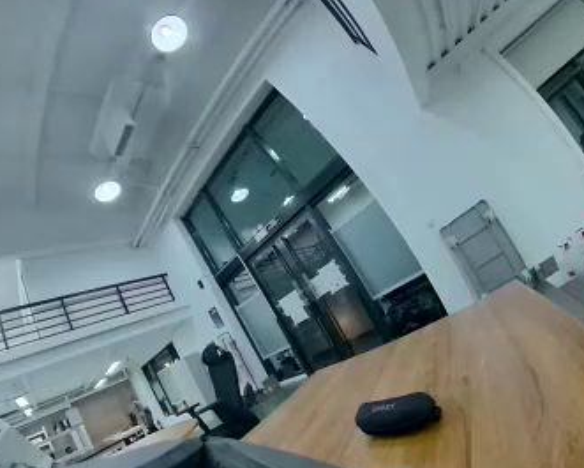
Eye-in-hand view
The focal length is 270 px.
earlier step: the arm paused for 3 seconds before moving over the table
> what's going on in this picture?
a tilted view of a bright, high-ceilinged workspace with a dark case on a wooden table and glass doors in the background.
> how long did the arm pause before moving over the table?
it paused for 3 seconds.
> How far back from the lens is the case at <396, 417> (centimeters)? Digits only.
40
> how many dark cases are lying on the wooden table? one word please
one
> Can you tell how far the surface at <55, 315> is from the camera (centimeters)? Digits only.
330
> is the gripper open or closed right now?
can't tell from this view
